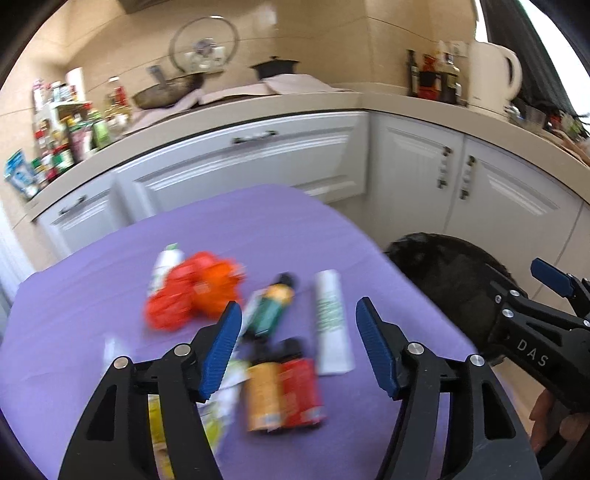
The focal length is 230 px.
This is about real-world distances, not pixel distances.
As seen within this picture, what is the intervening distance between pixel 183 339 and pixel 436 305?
0.442 metres

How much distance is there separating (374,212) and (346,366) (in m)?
0.778

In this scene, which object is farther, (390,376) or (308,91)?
(308,91)

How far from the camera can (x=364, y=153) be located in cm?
71.3

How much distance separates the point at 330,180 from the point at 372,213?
24.8 cm

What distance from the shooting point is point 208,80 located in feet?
2.660

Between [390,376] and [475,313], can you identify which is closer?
[390,376]

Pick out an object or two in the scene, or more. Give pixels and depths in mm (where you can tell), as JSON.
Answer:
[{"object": "green bottle", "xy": [271, 310], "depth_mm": 180}, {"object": "orange-red net bag", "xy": [192, 292]}, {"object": "purple-covered counter", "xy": [258, 229], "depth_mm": 305}, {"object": "white tube", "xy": [332, 325], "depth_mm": 173}]

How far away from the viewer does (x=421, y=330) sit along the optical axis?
0.537ft

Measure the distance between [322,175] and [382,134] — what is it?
252 mm

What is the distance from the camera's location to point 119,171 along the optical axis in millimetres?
419

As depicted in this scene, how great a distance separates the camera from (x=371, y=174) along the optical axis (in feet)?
2.569

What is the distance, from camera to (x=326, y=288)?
19.8 cm

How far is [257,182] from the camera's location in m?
0.618

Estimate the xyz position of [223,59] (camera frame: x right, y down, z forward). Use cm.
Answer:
(-34.6, -87.5, 73.6)

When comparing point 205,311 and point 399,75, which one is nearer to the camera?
point 205,311

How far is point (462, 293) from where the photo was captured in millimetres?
357

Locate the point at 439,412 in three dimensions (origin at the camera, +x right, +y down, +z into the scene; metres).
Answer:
(0.103, 0.119, 0.107)
